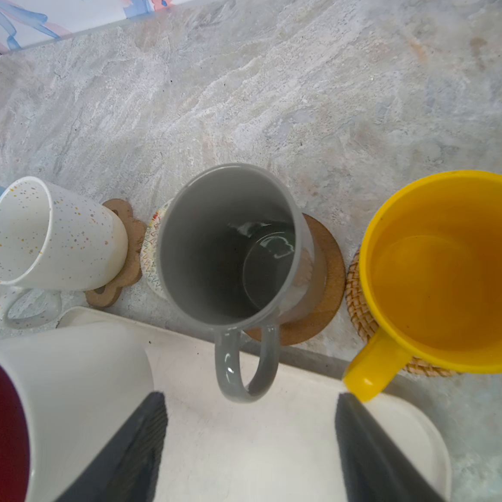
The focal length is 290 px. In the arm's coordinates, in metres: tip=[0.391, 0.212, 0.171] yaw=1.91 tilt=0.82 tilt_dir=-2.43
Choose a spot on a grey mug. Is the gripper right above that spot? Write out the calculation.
Grey mug: at (242, 267)
Where the gripper would land: (318, 361)
Error right in the picture ~ -0.056 m
Error up in the picture ~ 0.073 m
Picture right, in the arm's axes = (cos(yaw), sin(yaw)) = (cos(1.91), sin(1.91)) = (-0.333, 0.943)
Picture up, in the arm's axes = (-sin(yaw), cos(yaw)) = (-0.943, -0.333)
Move = error right * picture right + error up * picture up = -0.056 * (-0.333, 0.943) + 0.073 * (-0.943, -0.333) = (-0.050, -0.077) m
New position = tip + move = (0.391, 0.212) + (-0.050, -0.077) = (0.341, 0.135) m
Distance to move = sqrt((-0.050)**2 + (-0.077)**2) = 0.092 m
Lined up (within 0.02 m)? 0.092 >= 0.02, so no
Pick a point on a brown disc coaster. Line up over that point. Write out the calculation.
Brown disc coaster: at (299, 330)
Where the gripper would land: (318, 361)
Error right in the picture ~ -0.012 m
Error up in the picture ~ 0.023 m
Picture right, in the arm's axes = (cos(yaw), sin(yaw)) = (cos(1.91), sin(1.91)) = (-0.333, 0.943)
Picture up, in the arm's axes = (-sin(yaw), cos(yaw)) = (-0.943, -0.333)
Move = error right * picture right + error up * picture up = -0.012 * (-0.333, 0.943) + 0.023 * (-0.943, -0.333) = (-0.018, -0.019) m
New position = tip + move = (0.391, 0.212) + (-0.018, -0.019) = (0.373, 0.193) m
Distance to move = sqrt((-0.018)**2 + (-0.019)**2) = 0.026 m
Lined up before moving (within 0.02 m)? 0.026 >= 0.02, so no
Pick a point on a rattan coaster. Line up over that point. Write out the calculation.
Rattan coaster: at (362, 319)
Where the gripper would land: (318, 361)
Error right in the picture ~ 0.037 m
Error up in the picture ~ 0.029 m
Picture right, in the arm's axes = (cos(yaw), sin(yaw)) = (cos(1.91), sin(1.91)) = (-0.333, 0.943)
Picture up, in the arm's axes = (-sin(yaw), cos(yaw)) = (-0.943, -0.333)
Move = error right * picture right + error up * picture up = 0.037 * (-0.333, 0.943) + 0.029 * (-0.943, -0.333) = (-0.040, 0.025) m
New position = tip + move = (0.391, 0.212) + (-0.040, 0.025) = (0.351, 0.237) m
Distance to move = sqrt((-0.040)**2 + 0.025**2) = 0.047 m
Lined up before moving (within 0.02 m)? 0.047 >= 0.02, so no
